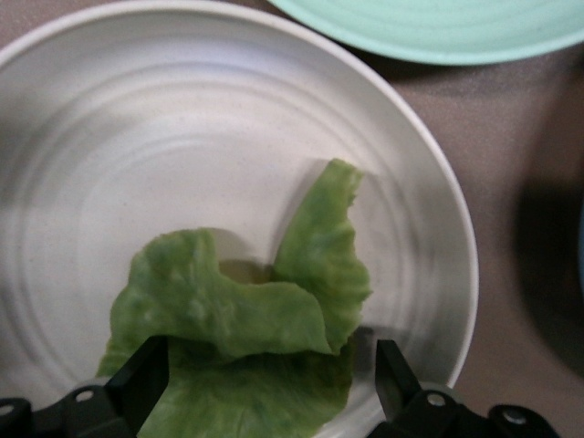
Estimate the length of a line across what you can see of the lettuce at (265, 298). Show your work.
Physical span ≈ 9.0 cm
Edge pixels: (117, 298), (364, 298)
Span in the image = 364 − 117 = 247 px
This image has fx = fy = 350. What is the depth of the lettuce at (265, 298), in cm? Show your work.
Depth = focal length × physical span / span in the image = 350 × 9.0 / 247 = 12.8 cm
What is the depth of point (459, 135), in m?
0.127
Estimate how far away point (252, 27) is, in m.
0.101
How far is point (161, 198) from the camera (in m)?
0.129
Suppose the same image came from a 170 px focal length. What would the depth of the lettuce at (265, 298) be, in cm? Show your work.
Depth = focal length × physical span / span in the image = 170 × 9.0 / 247 = 6.2 cm
